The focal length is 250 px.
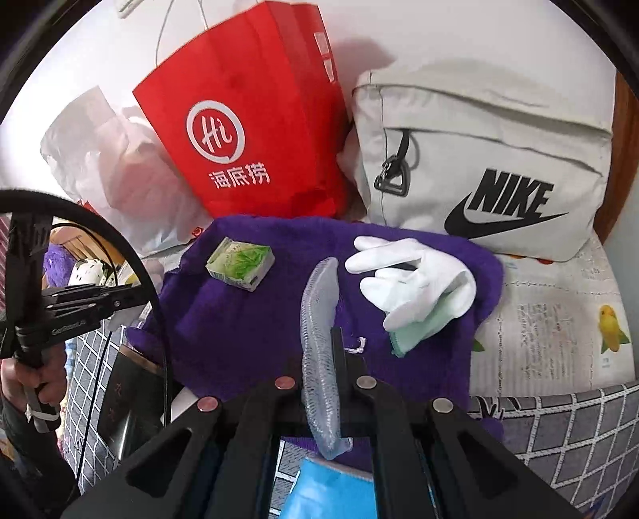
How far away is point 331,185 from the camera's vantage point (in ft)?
0.85

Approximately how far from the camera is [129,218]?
284 mm

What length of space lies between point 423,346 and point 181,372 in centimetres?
22.2

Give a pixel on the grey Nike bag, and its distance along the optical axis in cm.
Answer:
(499, 160), 15.9 cm

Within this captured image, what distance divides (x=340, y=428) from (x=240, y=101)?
260 mm

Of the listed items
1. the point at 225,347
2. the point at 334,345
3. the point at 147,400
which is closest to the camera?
the point at 334,345

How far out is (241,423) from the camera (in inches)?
2.32

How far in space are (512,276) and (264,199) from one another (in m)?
0.30

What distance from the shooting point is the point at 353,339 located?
210mm

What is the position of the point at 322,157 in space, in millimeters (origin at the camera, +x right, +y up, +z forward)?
(-2, 118, 235)

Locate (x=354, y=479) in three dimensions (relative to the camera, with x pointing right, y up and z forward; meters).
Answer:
(0.017, -0.118, 0.102)

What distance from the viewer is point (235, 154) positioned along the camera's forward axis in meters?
0.24

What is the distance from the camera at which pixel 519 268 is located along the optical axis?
208 mm

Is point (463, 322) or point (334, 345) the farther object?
point (463, 322)

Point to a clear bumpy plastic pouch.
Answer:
[320,327]

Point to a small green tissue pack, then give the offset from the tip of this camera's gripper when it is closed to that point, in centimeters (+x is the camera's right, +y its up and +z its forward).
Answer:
(242, 266), offset (-9.4, 4.3, 13.6)

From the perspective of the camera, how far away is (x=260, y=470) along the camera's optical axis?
0.142ft

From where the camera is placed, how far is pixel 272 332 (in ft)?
0.76

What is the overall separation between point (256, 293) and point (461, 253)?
0.22 meters

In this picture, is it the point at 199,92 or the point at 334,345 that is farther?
the point at 199,92
